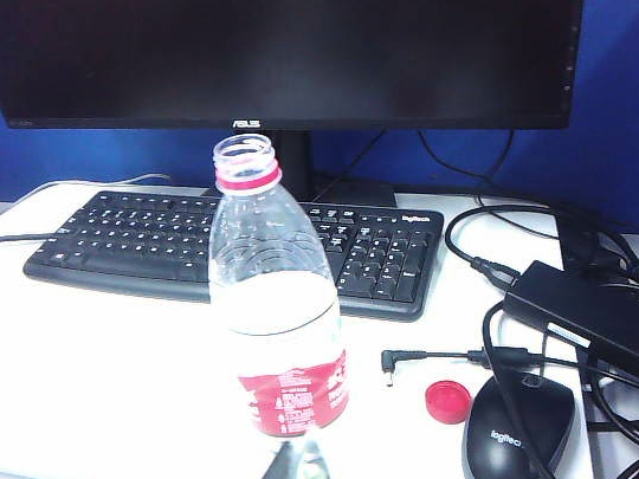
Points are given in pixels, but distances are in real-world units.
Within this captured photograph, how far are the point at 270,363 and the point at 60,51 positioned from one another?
44.1 cm

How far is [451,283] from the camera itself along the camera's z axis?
20.44 inches

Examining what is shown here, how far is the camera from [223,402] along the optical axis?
1.413ft

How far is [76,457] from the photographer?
405 mm

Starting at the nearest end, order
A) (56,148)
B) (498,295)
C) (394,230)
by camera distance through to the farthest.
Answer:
(498,295) < (394,230) < (56,148)

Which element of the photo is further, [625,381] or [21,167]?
[21,167]

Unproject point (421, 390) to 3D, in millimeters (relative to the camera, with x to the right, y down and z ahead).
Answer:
(79, 117, 411)

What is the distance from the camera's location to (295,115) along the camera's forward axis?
0.538 meters

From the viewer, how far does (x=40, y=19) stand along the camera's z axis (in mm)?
557

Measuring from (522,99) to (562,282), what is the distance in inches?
6.42

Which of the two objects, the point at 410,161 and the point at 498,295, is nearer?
the point at 498,295

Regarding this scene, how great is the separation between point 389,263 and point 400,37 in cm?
20.5

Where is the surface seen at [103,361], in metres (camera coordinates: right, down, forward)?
(-0.190, 0.108, 0.489)

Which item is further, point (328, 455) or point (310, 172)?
point (310, 172)

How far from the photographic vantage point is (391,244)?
1.767ft

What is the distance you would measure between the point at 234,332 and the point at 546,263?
30.8cm

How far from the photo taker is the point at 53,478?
393 millimetres

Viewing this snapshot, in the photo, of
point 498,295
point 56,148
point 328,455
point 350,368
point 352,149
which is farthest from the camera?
point 56,148

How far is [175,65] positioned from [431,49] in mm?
253

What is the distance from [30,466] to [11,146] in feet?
2.016

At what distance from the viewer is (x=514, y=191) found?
2.187ft

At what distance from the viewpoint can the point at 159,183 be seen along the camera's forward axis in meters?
0.824

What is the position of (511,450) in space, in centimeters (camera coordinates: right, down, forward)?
(11.7, 12.8, 32.3)
